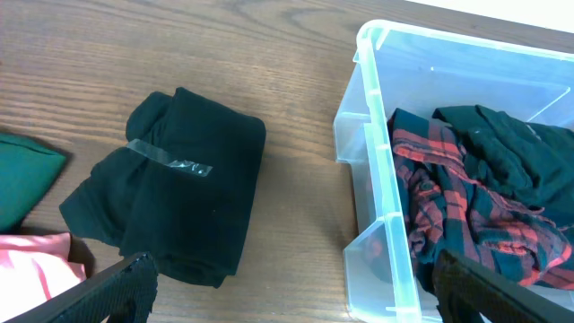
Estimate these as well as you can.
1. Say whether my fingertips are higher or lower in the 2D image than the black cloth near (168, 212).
lower
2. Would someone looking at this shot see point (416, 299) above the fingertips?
no
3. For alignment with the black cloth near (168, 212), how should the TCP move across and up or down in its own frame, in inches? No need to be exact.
left by 4 / down by 3
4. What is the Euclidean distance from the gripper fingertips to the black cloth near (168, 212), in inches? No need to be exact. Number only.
7
